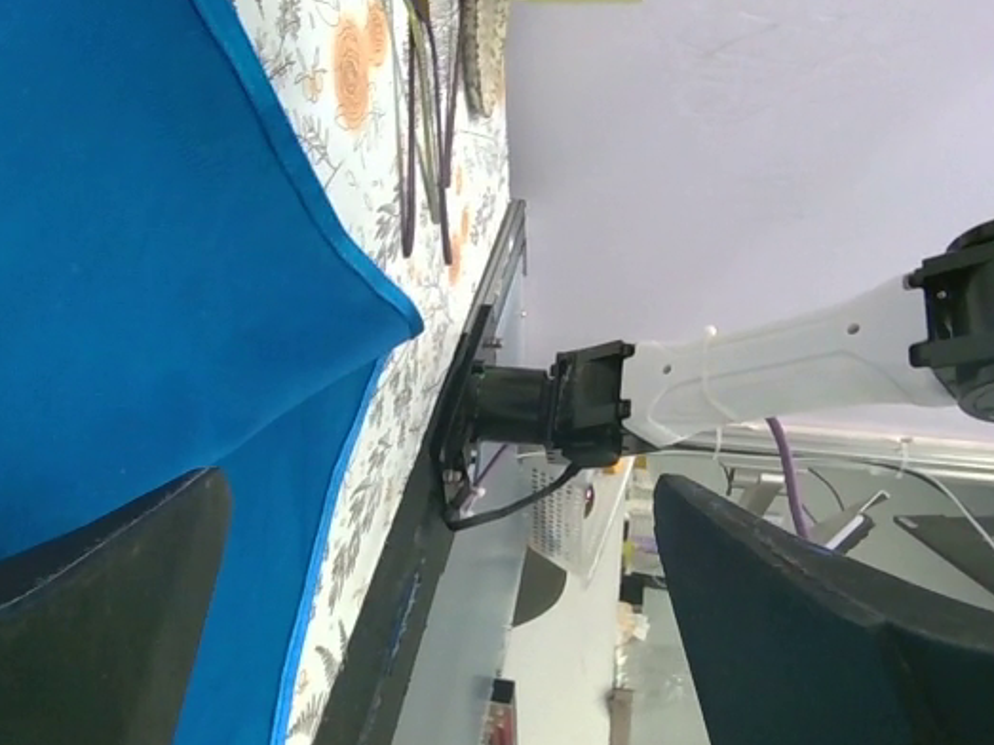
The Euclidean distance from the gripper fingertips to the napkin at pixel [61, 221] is 0.099 m.
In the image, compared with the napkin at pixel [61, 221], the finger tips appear lower.
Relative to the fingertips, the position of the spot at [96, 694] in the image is lower.
